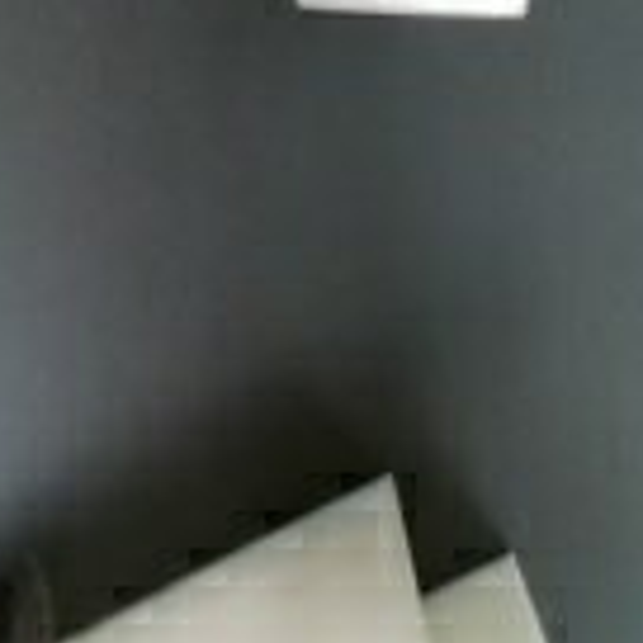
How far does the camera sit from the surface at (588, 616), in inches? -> Close to 6.3 inches.
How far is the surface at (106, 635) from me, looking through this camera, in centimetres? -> Depth: 14.3 centimetres.
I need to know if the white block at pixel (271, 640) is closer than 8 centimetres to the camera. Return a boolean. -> false
